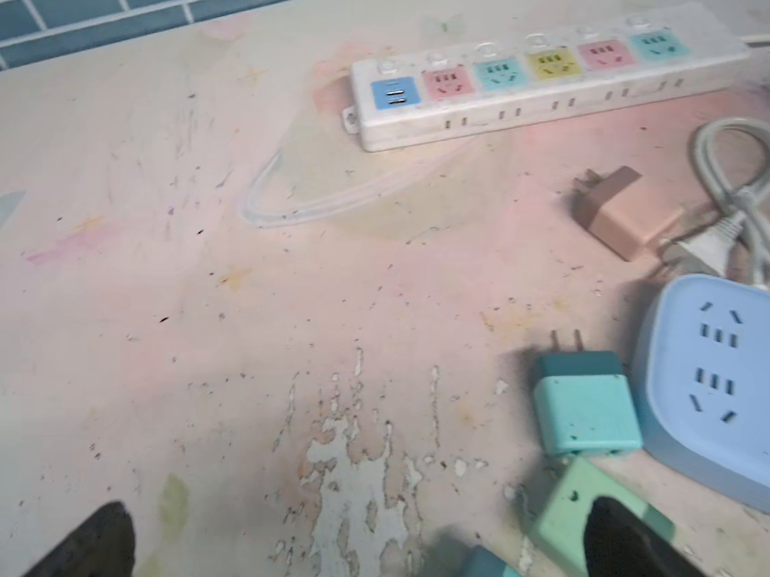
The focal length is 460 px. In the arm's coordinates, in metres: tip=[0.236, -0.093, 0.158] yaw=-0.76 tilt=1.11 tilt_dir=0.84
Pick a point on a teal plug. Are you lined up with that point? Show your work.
Teal plug: at (580, 393)
Where the gripper would land if lowered vertically: (379, 565)
Gap right in the image ~ 0.101 m
Gap up in the image ~ 0.063 m
Image right, in the arm's axes = (cos(yaw), sin(yaw)) = (cos(-0.76), sin(-0.76)) = (0.725, -0.689)
Image up, in the arm's axes = (-sin(yaw), cos(yaw)) = (0.689, 0.725)
Move = gap right * image right + gap up * image up = 0.101 * (0.725, -0.689) + 0.063 * (0.689, 0.725) = (0.117, -0.024) m
New position = tip + move = (0.236, -0.093) + (0.117, -0.024) = (0.353, -0.117) m
Length of the move = sqrt(0.117**2 + (-0.024)**2) = 0.119 m
Lined up (within 0.02 m)? 0.119 >= 0.02, so no
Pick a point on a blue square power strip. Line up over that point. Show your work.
Blue square power strip: at (764, 398)
Where the gripper would land if lowered vertically: (379, 565)
Gap right in the image ~ 0.181 m
Gap up in the image ~ 0.056 m
Image right, in the arm's axes = (cos(yaw), sin(yaw)) = (cos(-0.76), sin(-0.76)) = (0.725, -0.689)
Image up, in the arm's axes = (-sin(yaw), cos(yaw)) = (0.689, 0.725)
Move = gap right * image right + gap up * image up = 0.181 * (0.725, -0.689) + 0.056 * (0.689, 0.725) = (0.170, -0.084) m
New position = tip + move = (0.236, -0.093) + (0.170, -0.084) = (0.406, -0.177) m
Length of the move = sqrt(0.170**2 + (-0.084)**2) = 0.190 m
Lined up before moving (within 0.02 m)? 0.190 >= 0.02, so no
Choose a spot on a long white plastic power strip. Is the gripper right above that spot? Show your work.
Long white plastic power strip: at (667, 52)
Where the gripper would land if lowered vertically: (379, 565)
Gap right in the image ~ 0.230 m
Gap up in the image ~ 0.299 m
Image right, in the arm's axes = (cos(yaw), sin(yaw)) = (cos(-0.76), sin(-0.76)) = (0.725, -0.689)
Image up, in the arm's axes = (-sin(yaw), cos(yaw)) = (0.689, 0.725)
Move = gap right * image right + gap up * image up = 0.230 * (0.725, -0.689) + 0.299 * (0.689, 0.725) = (0.373, 0.058) m
New position = tip + move = (0.236, -0.093) + (0.373, 0.058) = (0.609, -0.035) m
Length of the move = sqrt(0.373**2 + 0.058**2) = 0.377 m
Lined up (within 0.02 m)? 0.377 >= 0.02, so no
